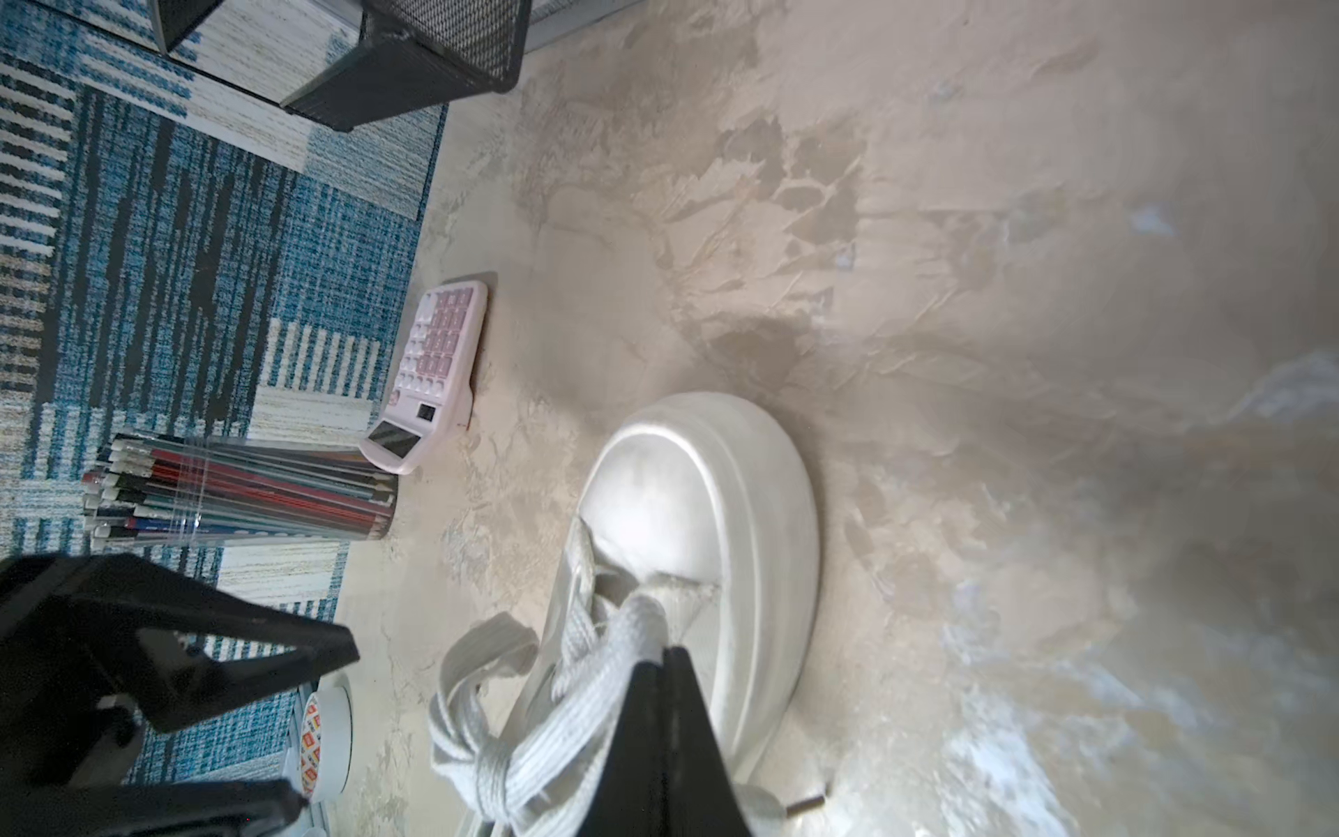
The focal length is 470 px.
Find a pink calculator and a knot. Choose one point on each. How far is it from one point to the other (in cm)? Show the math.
Pink calculator: at (429, 402), depth ~ 35.3 cm
Knot: at (495, 754), depth ~ 14.1 cm
Difference across the image ~ 16.1 cm
Depth difference = 35.3 - 14.1 = 21.2 cm
Straight-line distance = sqrt(difference across the image**2 + depth difference**2) = sqrt(16.1**2 + 21.2**2) = 26.6 cm
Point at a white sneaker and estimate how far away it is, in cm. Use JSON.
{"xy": [690, 556], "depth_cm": 13.6}
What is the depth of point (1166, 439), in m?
0.108
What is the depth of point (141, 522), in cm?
33.5
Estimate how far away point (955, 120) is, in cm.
14.7
